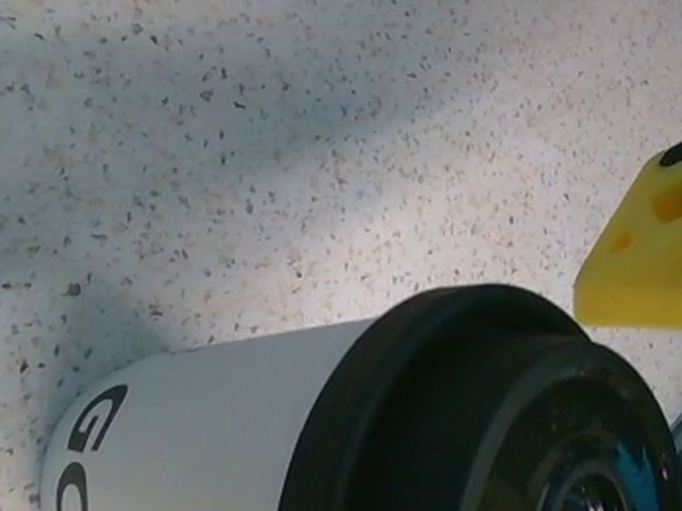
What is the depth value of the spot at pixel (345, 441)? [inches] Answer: 3.8
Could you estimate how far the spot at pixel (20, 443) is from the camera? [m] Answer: 0.173
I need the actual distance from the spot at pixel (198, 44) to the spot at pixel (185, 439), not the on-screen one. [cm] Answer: 13.3
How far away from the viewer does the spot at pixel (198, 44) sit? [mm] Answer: 223
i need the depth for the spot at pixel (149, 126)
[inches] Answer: 8.2
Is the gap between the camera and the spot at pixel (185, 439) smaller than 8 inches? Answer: yes
